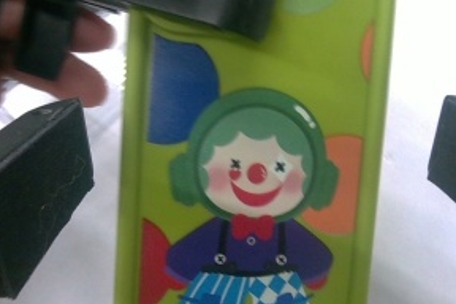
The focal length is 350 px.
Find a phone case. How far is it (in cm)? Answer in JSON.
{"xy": [255, 114], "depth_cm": 8.2}
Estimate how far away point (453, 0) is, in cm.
23.5
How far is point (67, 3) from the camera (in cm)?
10.0
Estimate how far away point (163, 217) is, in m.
0.083
